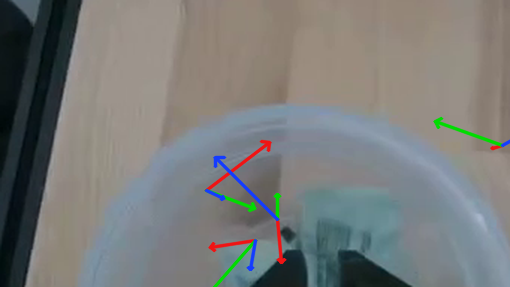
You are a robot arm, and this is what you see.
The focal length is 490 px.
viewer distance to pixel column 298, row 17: 8 in
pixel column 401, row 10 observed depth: 7 in
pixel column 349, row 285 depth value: 4 in
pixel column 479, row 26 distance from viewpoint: 7 in
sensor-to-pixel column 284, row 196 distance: 7 in
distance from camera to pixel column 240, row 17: 8 in
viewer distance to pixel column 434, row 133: 7 in
